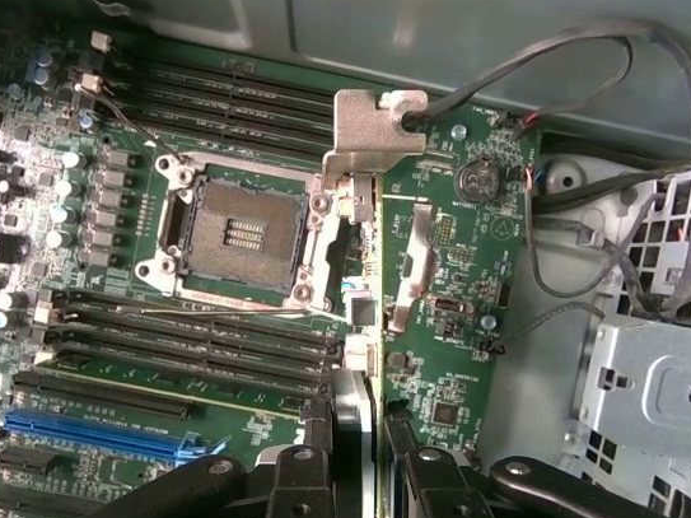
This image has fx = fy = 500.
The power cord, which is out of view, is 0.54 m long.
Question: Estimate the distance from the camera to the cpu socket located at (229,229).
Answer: 25.6 cm

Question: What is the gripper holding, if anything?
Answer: A circuit card with a metal bracket

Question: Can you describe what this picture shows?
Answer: A gripper holds a circuit card with a metal bracket over the green motherboard of an open computer case, with an empty processor socket, memory slots and cables in view.

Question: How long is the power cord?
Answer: 0.54 m

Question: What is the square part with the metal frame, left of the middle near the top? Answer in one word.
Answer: Socket

